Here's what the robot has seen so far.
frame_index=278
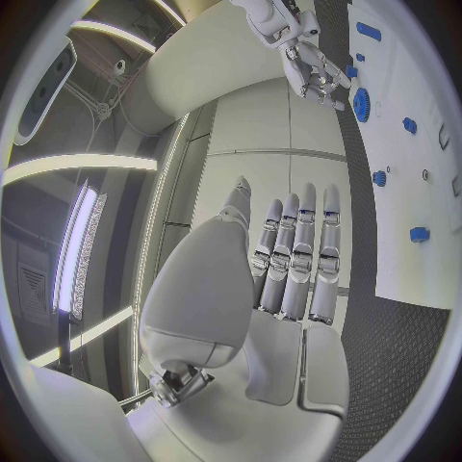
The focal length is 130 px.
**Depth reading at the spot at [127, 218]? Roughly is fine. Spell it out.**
one hundred sixty-seven centimetres

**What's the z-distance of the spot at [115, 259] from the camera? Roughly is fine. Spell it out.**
one hundred forty-nine centimetres

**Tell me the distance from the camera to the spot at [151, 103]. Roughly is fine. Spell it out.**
one hundred twenty-three centimetres

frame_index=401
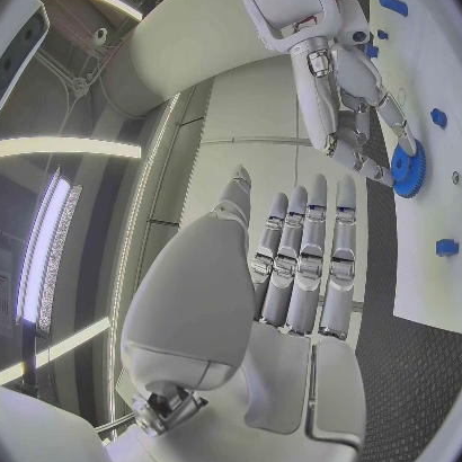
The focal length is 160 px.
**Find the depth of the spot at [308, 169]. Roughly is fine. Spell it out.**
ninety centimetres

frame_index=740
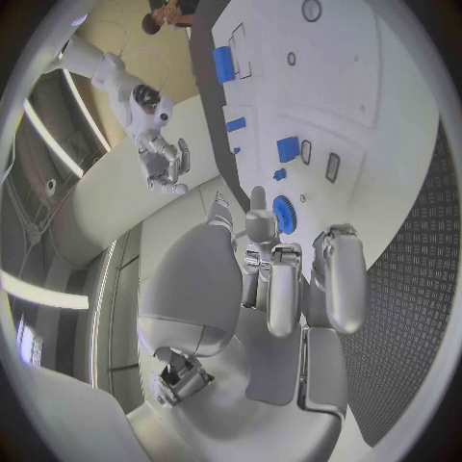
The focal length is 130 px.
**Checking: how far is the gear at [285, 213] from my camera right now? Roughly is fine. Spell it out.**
twenty centimetres

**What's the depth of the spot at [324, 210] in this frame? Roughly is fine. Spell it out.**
thirteen centimetres

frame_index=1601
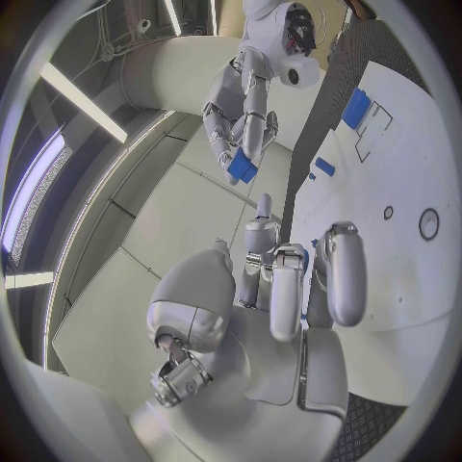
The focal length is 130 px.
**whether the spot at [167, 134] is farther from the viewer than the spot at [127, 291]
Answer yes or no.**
yes

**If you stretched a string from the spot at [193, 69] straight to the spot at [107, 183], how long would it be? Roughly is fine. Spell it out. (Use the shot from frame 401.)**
one hundred sixty-one centimetres

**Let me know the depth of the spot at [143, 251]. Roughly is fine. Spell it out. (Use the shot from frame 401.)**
one hundred eighty-four centimetres

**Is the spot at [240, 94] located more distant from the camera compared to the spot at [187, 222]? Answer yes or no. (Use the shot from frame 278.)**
no

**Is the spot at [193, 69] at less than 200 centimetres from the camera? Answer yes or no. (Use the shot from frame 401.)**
yes

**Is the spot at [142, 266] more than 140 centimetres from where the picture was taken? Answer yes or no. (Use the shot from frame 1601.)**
no

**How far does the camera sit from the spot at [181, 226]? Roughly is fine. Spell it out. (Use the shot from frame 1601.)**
one hundred ten centimetres

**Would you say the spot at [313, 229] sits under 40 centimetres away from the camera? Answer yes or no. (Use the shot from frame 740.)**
yes

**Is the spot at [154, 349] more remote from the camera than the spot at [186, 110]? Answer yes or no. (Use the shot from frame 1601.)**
no

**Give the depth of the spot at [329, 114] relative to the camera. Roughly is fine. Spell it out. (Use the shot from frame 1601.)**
twenty-seven centimetres

